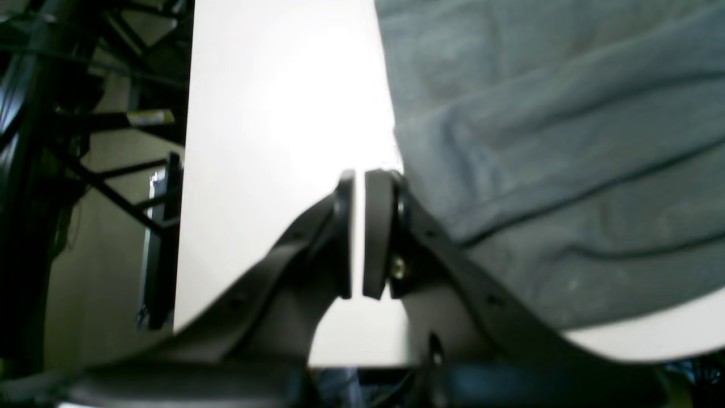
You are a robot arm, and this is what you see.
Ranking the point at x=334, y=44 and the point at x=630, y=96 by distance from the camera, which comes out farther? the point at x=334, y=44
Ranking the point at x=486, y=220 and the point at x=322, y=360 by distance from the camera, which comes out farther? the point at x=322, y=360
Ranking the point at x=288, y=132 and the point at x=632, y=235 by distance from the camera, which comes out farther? the point at x=288, y=132
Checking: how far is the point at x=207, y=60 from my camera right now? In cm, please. 32.9 cm
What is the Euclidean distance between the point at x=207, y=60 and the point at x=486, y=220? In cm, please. 33.7 cm
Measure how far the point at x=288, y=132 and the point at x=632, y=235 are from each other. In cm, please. 21.6 cm
